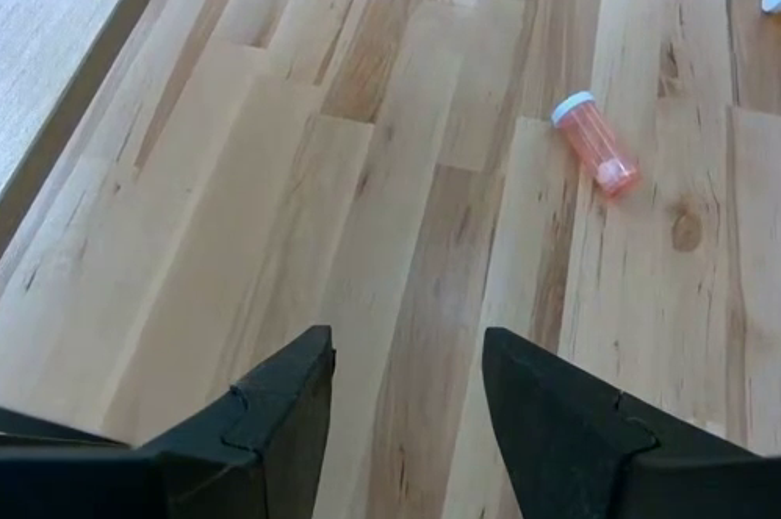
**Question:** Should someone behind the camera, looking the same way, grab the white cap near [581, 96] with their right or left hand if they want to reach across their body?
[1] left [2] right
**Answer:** [1]

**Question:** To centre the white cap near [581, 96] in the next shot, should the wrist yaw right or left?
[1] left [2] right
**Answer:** [2]

